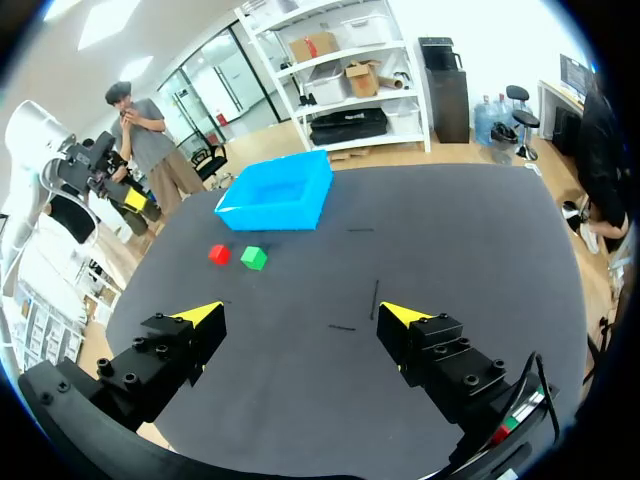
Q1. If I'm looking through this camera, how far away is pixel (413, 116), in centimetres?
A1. 136.0

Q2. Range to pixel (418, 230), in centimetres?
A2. 30.0

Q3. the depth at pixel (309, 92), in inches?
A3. 62.0

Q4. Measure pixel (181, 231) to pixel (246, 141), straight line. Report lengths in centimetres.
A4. 333.3

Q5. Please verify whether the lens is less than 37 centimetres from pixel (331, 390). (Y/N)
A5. Y

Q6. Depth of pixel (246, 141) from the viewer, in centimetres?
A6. 342.6

